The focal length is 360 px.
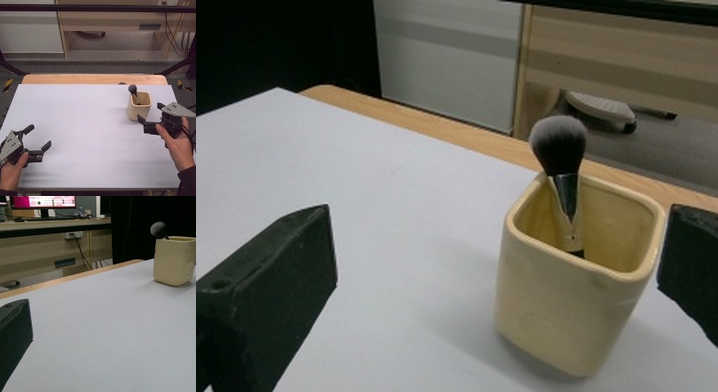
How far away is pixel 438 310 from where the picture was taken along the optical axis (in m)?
0.278

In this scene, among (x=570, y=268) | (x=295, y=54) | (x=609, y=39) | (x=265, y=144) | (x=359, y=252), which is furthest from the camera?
(x=295, y=54)

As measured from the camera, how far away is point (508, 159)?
48.7 centimetres

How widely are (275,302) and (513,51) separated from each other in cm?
150.3

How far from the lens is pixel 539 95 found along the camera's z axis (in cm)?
168.1

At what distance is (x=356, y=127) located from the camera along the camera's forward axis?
522mm

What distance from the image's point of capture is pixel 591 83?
52.51 inches

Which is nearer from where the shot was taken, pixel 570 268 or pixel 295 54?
pixel 570 268

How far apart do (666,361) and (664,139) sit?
5.702ft

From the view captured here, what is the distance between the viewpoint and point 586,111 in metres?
1.778

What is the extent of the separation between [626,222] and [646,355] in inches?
3.90

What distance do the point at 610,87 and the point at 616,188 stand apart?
1.242 metres

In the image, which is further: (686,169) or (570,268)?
(686,169)

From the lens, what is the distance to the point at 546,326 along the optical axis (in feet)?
0.692

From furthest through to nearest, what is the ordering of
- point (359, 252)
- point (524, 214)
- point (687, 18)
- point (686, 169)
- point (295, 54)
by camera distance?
point (686, 169)
point (295, 54)
point (687, 18)
point (359, 252)
point (524, 214)

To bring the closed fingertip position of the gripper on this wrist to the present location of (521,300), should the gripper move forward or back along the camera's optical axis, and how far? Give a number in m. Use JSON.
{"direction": "forward", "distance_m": 0.099}

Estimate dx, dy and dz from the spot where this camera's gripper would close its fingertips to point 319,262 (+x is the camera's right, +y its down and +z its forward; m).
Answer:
(-0.041, 0.008, -0.035)

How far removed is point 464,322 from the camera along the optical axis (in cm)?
26.9

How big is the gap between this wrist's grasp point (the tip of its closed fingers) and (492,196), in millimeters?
283

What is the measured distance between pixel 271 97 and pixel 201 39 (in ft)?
2.355

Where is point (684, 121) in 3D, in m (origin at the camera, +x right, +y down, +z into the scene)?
(1.210, -0.394, 1.840)

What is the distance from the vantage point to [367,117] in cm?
59.5

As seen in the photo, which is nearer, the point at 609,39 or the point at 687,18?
the point at 687,18

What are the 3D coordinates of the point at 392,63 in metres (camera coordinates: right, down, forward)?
(-0.322, -0.668, 1.787)

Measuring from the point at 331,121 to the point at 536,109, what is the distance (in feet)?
4.399

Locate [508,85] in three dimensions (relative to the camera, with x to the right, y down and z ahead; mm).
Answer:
(221, -470, 1509)

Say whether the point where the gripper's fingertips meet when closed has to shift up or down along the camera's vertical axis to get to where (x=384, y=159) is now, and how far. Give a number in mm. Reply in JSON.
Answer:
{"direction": "up", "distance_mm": 53}
